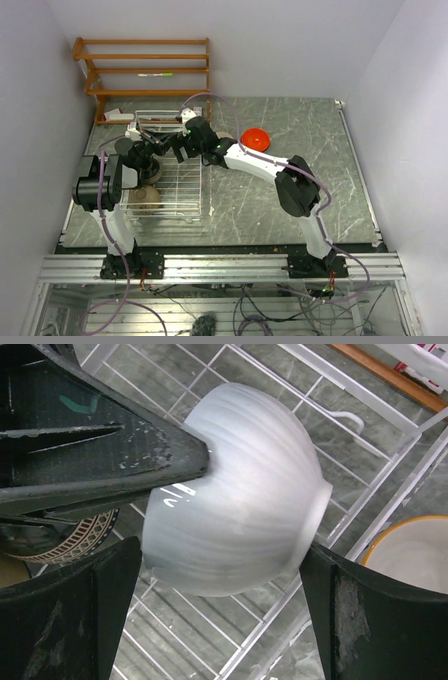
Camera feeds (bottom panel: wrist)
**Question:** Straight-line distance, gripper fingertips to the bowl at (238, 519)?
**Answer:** roughly 43 millimeters

